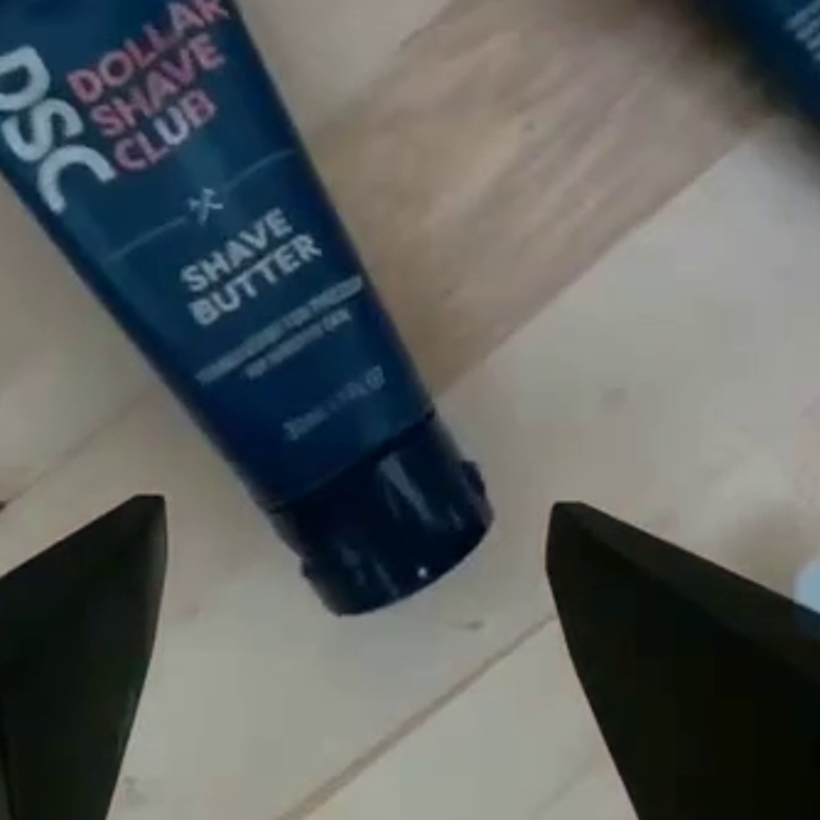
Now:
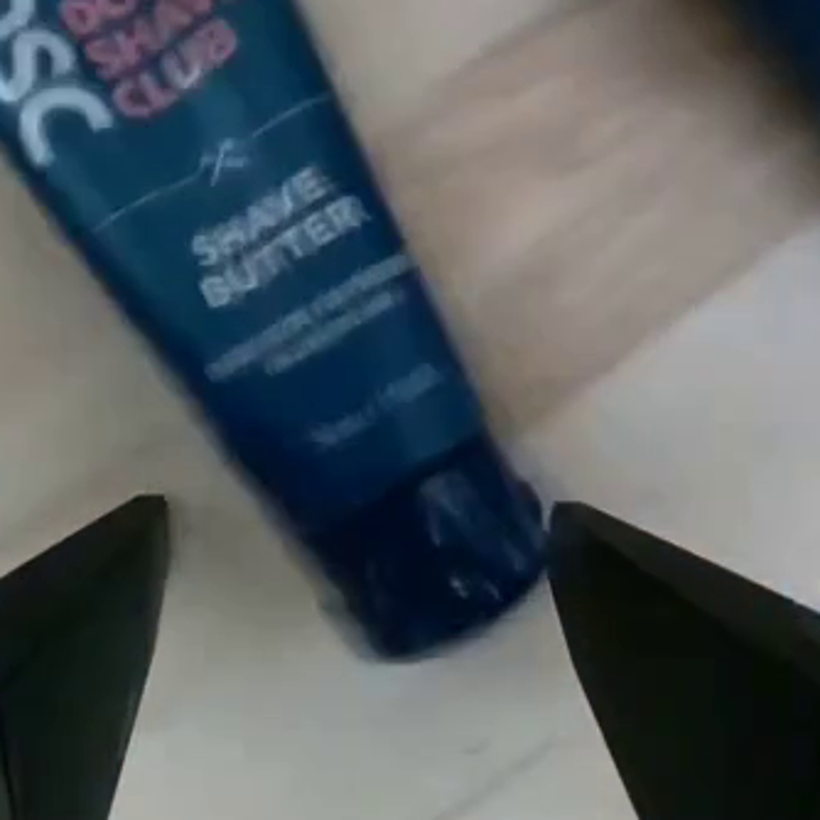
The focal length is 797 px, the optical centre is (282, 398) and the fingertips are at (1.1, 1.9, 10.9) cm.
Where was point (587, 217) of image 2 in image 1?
[540, 150]
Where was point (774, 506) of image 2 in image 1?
[723, 399]
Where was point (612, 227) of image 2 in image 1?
[562, 157]
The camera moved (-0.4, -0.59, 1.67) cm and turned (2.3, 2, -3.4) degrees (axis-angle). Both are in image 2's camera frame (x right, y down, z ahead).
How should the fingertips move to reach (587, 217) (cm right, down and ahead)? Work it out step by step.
In image 1: (540, 150)
Lens distortion: small
Corrected for the turn = (540, 150) rotated by (-2.3, -2, 3.4) degrees = (520, 202)
Disparity in x = 520 - 587 = -67 px
Pixels from centre = 520 - 282 = 238 px
Depth = (focal length * move right - pixels from centre * move ahead) / disparity = (797 * (-0.4) - 238 * 1.67) / (-67) = (-318.8 - 397.46) / (-67) = -716.26 / (-67) = 10.7 cm
Right of the camera = (x - centre x) * depth / focal length = (587 - 282) * 10.7 / 797 = 4.1 cm
Down from the camera = (y - centre y) * depth / focal length = (217 - 398) * 10.7 / 797 = -2.4 cm
Offset = (right, down, depth) - fingertips = (4.1, -2.4, 10.7) - (1.1, 1.9, 10.9) = (3.0, -4.3, -0.2) cm
Between the fingers? no
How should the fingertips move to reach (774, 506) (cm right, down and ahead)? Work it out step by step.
In image 1: (723, 399)
Lens distortion: small
Corrected for the turn = (723, 399) rotated by (-2.3, -2, 3.4) degrees = (686, 456)
Disparity in x = 686 - 774 = -88 px
Pixels from centre = 686 - 282 = 404 px
Depth = (focal length * move right - pixels from centre * move ahead) / disparity = (797 * (-0.4) - 404 * 1.67) / (-88) = (-318.8 - 674.68) / (-88) = -993.48 / (-88) = 11.3 cm
Right of the camera = (x - centre x) * depth / focal length = (774 - 282) * 11.3 / 797 = 7.0 cm
Down from the camera = (y - centre y) * depth / focal length = (506 - 398) * 11.3 / 797 = 1.5 cm
Offset = (right, down, depth) - fingertips = (7.0, 1.5, 11.3) - (1.1, 1.9, 10.9) = (5.9, -0.4, 0.4) cm
Between the fingers? no
